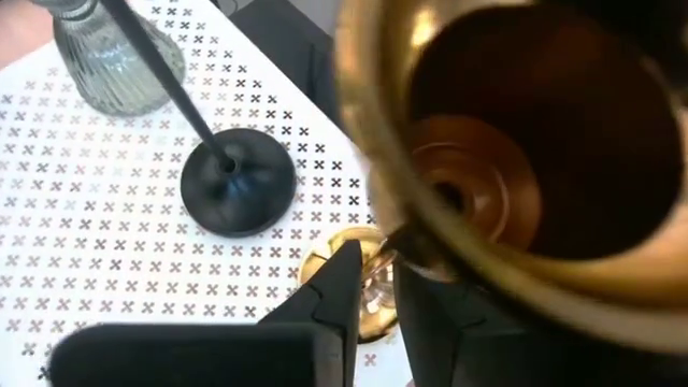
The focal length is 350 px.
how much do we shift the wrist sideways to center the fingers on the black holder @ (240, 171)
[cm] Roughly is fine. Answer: 7 cm to the left.
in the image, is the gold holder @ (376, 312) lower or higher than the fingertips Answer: Lower.
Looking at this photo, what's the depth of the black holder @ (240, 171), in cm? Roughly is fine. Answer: 19 cm.
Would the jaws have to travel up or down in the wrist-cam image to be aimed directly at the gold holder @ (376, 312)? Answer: Down.
